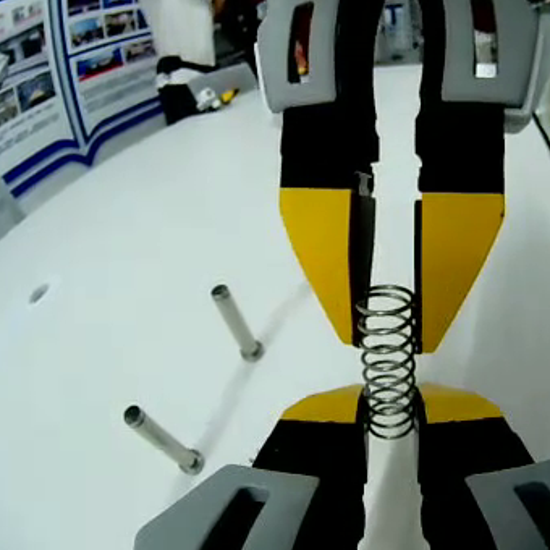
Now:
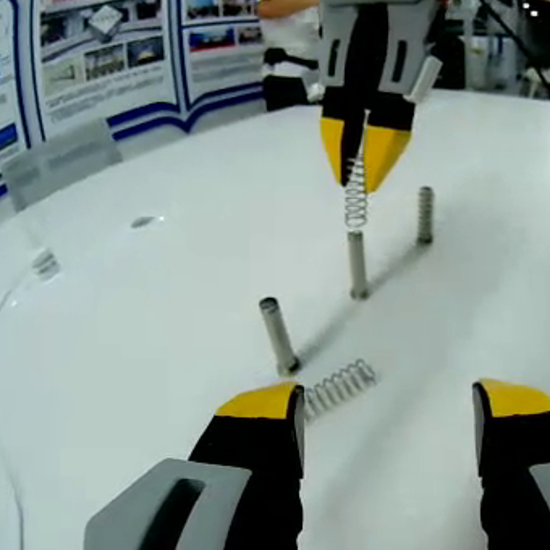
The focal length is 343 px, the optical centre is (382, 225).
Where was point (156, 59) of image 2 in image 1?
[47, 96]
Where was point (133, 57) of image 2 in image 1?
[25, 100]
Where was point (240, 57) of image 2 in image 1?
[130, 76]
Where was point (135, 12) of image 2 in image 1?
[20, 51]
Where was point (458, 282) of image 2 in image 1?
hidden
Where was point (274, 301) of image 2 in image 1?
[138, 411]
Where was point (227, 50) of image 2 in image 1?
[116, 72]
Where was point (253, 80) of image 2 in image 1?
[147, 96]
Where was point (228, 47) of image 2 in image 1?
[117, 68]
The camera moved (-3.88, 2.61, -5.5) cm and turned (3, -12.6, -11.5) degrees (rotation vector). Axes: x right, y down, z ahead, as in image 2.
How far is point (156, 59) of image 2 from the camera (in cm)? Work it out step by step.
In image 1: (47, 96)
Lens distortion: too large to triangulate
Estimated depth ~ 158.2 cm
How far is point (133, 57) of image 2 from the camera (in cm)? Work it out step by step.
In image 1: (25, 100)
Lens distortion: too large to triangulate
Estimated depth ~ 145.1 cm
